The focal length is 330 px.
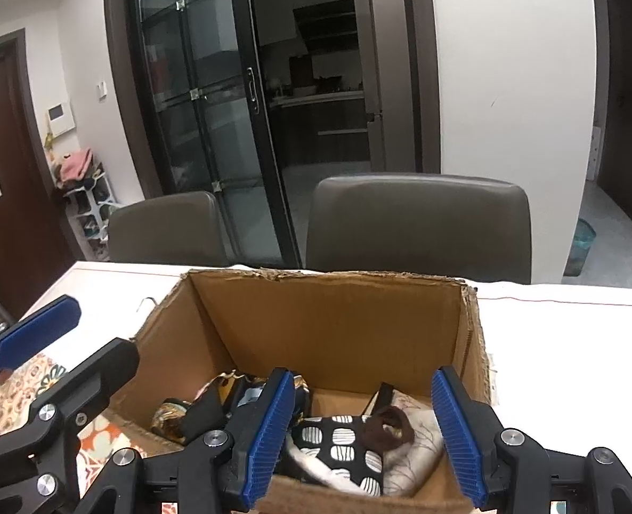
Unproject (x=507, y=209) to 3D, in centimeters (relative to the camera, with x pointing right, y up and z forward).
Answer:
(28.5, 7.8, 43.4)

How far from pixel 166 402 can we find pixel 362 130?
122.82 inches

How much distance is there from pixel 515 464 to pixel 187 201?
66.0 cm

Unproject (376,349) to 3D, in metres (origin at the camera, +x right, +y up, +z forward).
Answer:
(0.048, -0.074, 0.254)

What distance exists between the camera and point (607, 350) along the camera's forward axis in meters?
0.26

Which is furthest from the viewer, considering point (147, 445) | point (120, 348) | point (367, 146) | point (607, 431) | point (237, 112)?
point (367, 146)

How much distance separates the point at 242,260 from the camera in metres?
1.91

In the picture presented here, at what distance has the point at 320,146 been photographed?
3202mm

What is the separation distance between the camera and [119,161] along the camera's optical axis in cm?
160.4

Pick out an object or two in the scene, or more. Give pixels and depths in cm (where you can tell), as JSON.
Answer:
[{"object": "black-and-white patterned cloth", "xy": [345, 446], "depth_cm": 20.1}, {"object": "brown hair tie", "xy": [390, 430]}, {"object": "black patterned scarf", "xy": [209, 409], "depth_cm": 17.5}, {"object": "open cardboard box", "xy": [337, 315], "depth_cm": 24.6}]

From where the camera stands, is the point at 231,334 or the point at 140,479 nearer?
the point at 140,479

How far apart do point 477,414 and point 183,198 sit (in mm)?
660

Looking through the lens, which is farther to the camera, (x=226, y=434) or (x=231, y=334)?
(x=231, y=334)

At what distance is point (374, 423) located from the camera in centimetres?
21.5

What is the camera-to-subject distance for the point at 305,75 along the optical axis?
3.17 meters

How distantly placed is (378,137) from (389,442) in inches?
54.48

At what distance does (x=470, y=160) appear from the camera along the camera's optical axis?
1067 mm

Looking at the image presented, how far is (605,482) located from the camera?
3.9 cm
